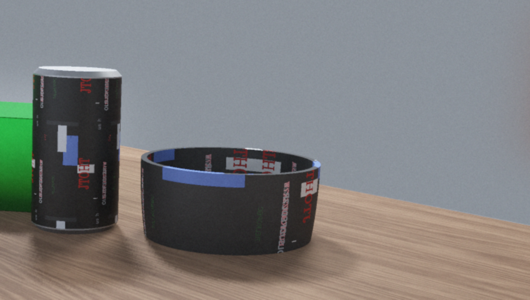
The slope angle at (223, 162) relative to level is 89 degrees.
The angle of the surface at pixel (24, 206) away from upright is 0 degrees.
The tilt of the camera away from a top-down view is 82 degrees.
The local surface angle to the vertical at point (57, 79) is 2 degrees.
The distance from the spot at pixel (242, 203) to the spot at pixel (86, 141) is 5 inches.
